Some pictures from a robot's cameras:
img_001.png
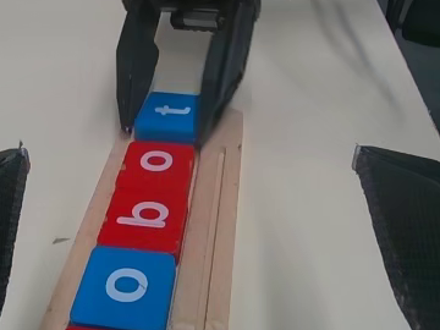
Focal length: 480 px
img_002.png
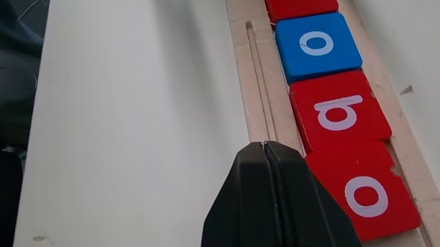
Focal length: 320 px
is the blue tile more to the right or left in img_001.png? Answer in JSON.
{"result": "left"}
